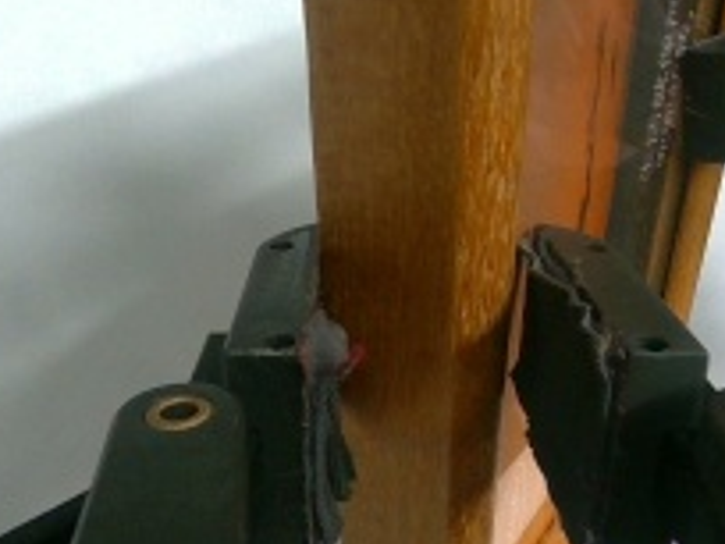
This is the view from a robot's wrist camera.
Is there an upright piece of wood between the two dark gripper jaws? Yes, an upright piece of wood stands between the two jaws.
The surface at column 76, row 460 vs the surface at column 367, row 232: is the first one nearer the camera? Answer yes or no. No
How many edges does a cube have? Twelve edges
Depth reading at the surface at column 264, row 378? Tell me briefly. Maybe 7.5 cm.
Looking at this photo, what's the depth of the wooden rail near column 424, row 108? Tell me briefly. Estimated at 7.8 cm.
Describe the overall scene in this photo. A dark gripper with worn, torn padding has its two jaws on either side of an upright brown wooden piece. Behind it on the right are an orange-brown panel and more wood, while the left side shows a pale, softly shadowed surface.
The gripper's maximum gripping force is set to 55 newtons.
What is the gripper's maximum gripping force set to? The gripper's maximum gripping force is set to 55 newtons.
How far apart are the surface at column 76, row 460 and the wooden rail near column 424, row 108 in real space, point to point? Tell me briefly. Just about 13.5 cm.
